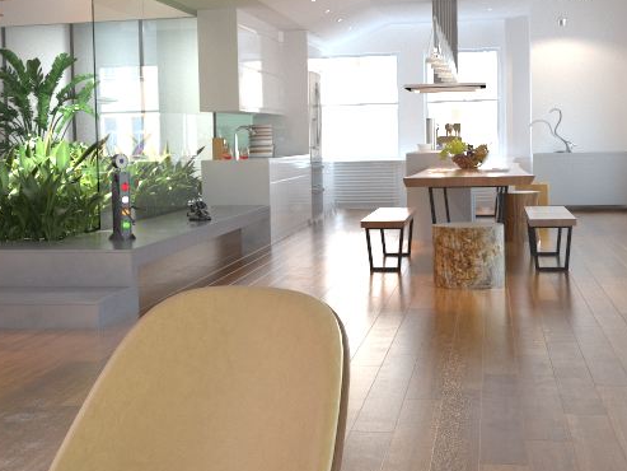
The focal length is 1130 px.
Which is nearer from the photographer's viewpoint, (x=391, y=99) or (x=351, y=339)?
(x=351, y=339)

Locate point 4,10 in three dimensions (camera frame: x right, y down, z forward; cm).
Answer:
(-327, -238, 1168)

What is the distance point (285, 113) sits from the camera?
13271 mm

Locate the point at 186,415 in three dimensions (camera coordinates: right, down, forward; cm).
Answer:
(-22, 30, 191)

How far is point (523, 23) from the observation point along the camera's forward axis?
1521 cm

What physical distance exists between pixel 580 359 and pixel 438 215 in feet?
19.1

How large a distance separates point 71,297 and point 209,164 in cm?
484

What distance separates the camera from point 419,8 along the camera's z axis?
1361 cm

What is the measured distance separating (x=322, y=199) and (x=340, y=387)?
12424 millimetres

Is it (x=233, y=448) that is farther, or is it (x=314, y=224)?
(x=314, y=224)

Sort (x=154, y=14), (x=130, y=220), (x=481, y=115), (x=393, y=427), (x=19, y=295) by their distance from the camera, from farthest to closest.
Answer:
(x=481, y=115) → (x=154, y=14) → (x=130, y=220) → (x=19, y=295) → (x=393, y=427)

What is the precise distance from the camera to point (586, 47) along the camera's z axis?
14.7 metres

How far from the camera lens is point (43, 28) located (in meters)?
11.7

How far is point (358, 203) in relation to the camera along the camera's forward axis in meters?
15.8

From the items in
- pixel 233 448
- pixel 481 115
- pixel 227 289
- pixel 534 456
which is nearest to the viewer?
pixel 233 448

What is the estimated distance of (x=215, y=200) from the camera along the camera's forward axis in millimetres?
10922

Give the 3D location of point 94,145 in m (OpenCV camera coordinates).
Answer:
(-1.63, -0.67, 8.28)

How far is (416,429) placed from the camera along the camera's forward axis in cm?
389

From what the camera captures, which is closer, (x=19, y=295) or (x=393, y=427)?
(x=393, y=427)

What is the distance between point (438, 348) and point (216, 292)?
11.4 feet

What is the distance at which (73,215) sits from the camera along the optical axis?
7803 mm

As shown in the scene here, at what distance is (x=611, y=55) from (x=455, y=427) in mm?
11603

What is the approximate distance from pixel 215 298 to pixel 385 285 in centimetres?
566
